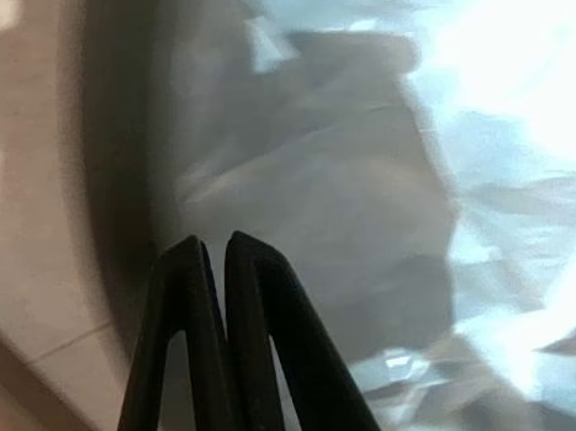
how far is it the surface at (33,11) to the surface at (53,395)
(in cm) 26.6 cm
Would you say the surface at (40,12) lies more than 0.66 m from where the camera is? No
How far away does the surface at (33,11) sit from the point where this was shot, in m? 0.399 m
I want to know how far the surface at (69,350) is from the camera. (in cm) 51.3 cm
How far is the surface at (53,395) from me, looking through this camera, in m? 0.531 m
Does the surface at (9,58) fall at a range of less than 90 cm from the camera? Yes
